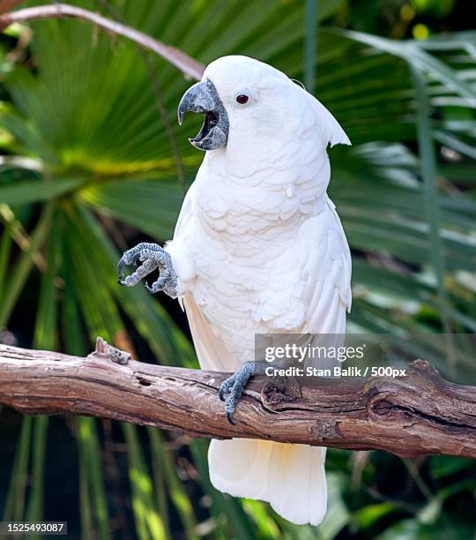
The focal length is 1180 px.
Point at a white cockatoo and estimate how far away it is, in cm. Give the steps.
Pixel: (256, 257)
Opposite edges: (249, 59), (281, 514)
Span in the image = sqrt((281 - 249)^2 + (514 - 59)^2) = 456 px
Physical span ≈ 43.0 cm
Distance from the camera = focal length * physical span / span in the image = 1180 * 43.0 / 456 = 111.3 cm
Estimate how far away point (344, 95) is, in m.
1.564
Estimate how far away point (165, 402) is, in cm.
112.7
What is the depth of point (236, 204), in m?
1.081
